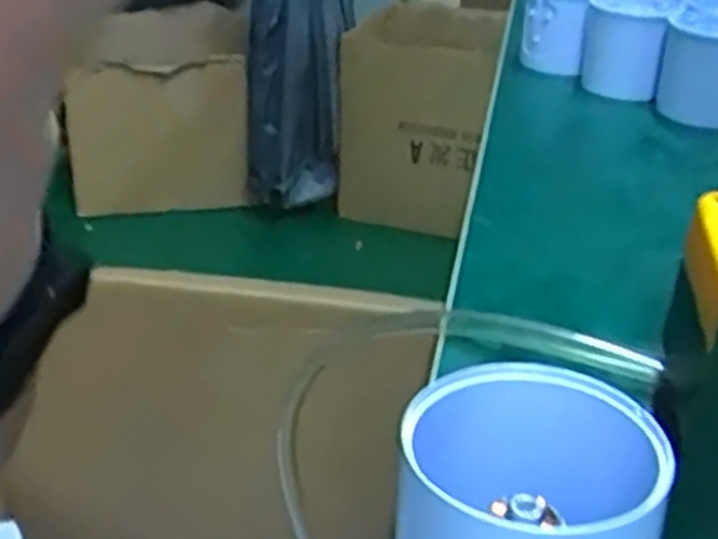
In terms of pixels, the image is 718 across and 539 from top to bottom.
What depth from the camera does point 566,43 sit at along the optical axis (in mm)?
560

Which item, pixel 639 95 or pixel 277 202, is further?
pixel 277 202

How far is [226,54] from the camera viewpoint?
201.9 cm

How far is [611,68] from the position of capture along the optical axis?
54.0 cm

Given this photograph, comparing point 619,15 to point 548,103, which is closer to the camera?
point 619,15

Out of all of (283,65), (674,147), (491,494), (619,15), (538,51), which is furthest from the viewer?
(283,65)

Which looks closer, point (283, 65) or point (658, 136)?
point (658, 136)

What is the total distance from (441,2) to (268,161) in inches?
23.22

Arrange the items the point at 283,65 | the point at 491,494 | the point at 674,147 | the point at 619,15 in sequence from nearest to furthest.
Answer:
1. the point at 491,494
2. the point at 674,147
3. the point at 619,15
4. the point at 283,65

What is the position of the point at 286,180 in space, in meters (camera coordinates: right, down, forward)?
(-0.157, -0.192, 1.938)

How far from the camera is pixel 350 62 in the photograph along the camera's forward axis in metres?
2.069

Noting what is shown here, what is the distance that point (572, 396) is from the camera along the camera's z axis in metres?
0.190

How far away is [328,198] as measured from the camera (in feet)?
7.057

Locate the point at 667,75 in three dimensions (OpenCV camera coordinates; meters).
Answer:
(0.181, -0.114, 0.519)

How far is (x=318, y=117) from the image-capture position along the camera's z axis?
79.07 inches

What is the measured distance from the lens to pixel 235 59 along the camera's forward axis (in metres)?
2.003

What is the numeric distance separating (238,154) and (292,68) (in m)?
0.276

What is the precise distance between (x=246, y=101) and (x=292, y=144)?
16.6cm

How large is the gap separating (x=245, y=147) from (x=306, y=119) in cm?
16.8

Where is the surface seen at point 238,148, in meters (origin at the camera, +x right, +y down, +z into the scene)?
(-0.280, -0.280, 2.074)

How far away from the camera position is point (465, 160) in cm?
187.3

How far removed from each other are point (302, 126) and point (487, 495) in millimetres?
1816
